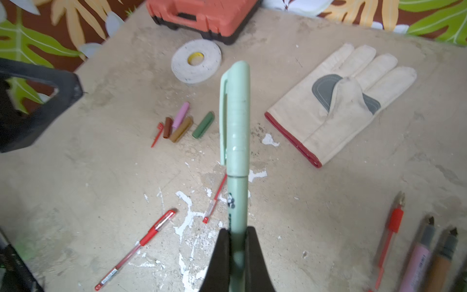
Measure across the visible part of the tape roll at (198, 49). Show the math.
Physical size ~ 11.9 cm
Edge pixels: (175, 75), (218, 46)
Size in the image = sqrt((218 - 175)**2 + (75 - 46)**2) = 52 px
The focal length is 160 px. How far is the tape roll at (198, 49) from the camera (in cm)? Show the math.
Depth = focal length * physical size / size in the image = 160 * 11.9 / 52 = 36.6 cm
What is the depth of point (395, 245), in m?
0.21
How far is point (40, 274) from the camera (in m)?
0.27
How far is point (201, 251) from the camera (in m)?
0.24
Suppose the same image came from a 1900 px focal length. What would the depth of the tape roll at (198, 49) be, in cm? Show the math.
Depth = focal length * physical size / size in the image = 1900 * 11.9 / 52 = 434.8 cm
